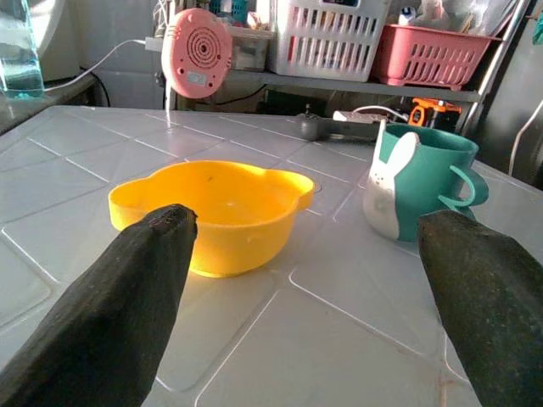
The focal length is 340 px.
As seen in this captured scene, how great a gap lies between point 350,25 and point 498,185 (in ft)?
1.388

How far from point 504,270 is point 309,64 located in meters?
0.720

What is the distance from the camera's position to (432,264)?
9.2 cm

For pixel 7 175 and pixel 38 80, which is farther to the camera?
pixel 38 80

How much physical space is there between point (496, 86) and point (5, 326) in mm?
1030

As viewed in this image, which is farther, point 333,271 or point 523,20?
point 523,20

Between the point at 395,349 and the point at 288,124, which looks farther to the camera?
the point at 288,124

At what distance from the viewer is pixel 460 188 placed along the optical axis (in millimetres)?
284

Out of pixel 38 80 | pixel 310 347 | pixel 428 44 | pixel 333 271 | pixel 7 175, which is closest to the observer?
pixel 310 347

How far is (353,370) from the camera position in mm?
185

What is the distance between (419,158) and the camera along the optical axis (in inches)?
10.84

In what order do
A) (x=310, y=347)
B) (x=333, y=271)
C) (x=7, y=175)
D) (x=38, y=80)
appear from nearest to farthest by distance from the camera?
1. (x=310, y=347)
2. (x=333, y=271)
3. (x=7, y=175)
4. (x=38, y=80)

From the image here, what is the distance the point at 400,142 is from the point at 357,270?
0.113m

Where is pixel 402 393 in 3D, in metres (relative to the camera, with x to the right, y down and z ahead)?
(0.067, 0.101, 0.176)

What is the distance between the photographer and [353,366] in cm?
18.7

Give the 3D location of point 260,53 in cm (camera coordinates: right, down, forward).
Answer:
(-2.8, -30.3, 72.0)

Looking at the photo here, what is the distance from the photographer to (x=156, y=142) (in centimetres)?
50.5

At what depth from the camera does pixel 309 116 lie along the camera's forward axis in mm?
588

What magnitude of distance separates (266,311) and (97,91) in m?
0.963

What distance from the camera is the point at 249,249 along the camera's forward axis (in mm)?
213

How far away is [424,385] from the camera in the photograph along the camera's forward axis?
0.597ft

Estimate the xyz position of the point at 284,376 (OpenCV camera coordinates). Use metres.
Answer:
(0.006, 0.092, 0.176)

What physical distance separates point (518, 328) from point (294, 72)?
0.723m
